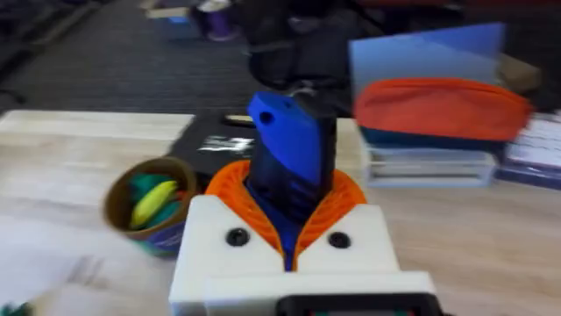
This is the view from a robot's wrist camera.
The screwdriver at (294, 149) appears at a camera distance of 0.166 m.
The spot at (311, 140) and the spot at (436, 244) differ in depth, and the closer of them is the spot at (311, 140).
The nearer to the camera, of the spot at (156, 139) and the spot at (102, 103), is the spot at (156, 139).
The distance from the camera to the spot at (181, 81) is 2.687 m.
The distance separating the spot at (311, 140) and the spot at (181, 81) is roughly 2.737 m.
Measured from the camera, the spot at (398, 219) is 0.482 m away.
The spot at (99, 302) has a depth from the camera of 0.469 m.
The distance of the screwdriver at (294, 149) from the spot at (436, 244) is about 0.372 m.
